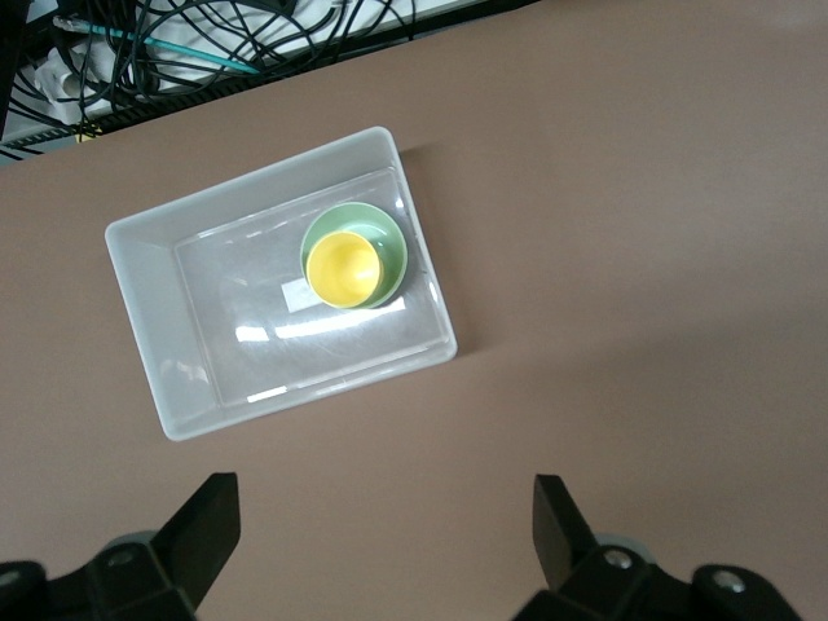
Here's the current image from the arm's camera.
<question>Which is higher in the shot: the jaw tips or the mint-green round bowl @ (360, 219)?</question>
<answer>The mint-green round bowl @ (360, 219)</answer>
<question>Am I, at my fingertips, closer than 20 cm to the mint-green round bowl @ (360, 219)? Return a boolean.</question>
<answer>False</answer>
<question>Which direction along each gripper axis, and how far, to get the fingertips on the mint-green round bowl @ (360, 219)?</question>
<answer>Left: 5.5 cm / up: 13.5 cm / forward: 41.0 cm</answer>
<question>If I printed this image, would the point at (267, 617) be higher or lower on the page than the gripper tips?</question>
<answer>Lower</answer>
